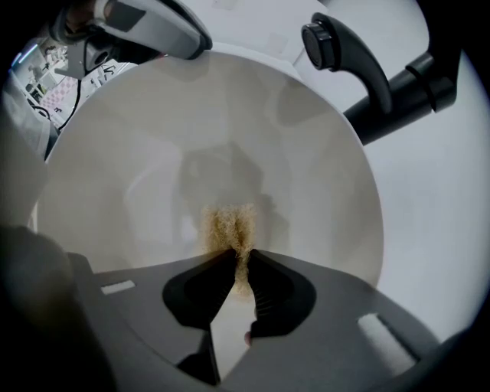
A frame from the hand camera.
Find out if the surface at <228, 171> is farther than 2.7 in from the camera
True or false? true
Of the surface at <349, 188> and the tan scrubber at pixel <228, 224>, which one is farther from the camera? The tan scrubber at pixel <228, 224> is the more distant one.
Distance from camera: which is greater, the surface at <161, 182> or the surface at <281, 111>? The surface at <161, 182> is more distant.
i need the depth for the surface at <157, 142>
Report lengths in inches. It's about 3.6 in away.
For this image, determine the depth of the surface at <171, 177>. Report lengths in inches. Somewhere near 3.9 in.
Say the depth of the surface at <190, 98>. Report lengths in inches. 3.2 in, roughly.
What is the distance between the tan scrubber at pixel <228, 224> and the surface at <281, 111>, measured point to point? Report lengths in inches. Estimated: 4.4 in.
